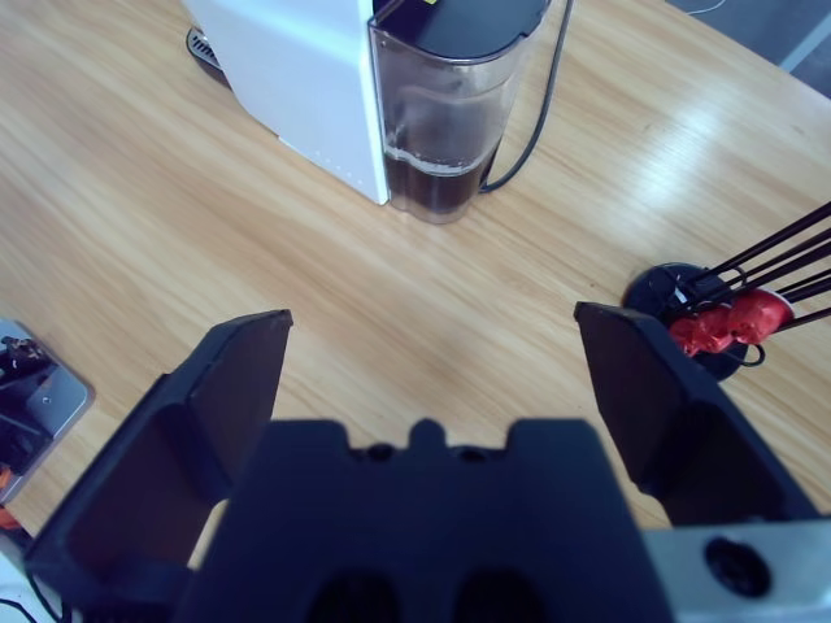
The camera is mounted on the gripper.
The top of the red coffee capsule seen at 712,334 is 0.078 meters above the work surface.
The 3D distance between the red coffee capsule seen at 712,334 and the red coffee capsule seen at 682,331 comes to 0.029 meters.
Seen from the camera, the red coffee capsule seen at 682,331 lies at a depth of 0.295 meters.
